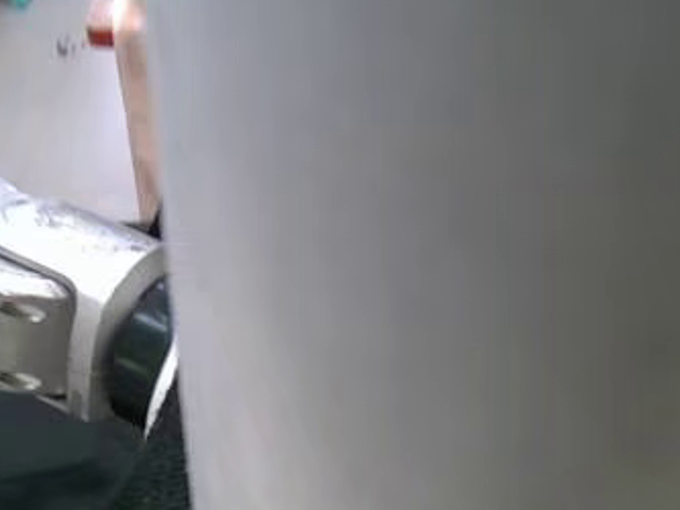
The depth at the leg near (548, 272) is 47 mm.
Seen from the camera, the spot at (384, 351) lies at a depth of 51 mm.
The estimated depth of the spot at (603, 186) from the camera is 44 mm.
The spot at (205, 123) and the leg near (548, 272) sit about 23 mm from each other.
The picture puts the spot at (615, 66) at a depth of 42 mm.
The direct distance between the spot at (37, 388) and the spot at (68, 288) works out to 33 mm.
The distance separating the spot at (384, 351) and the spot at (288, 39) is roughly 19 mm.
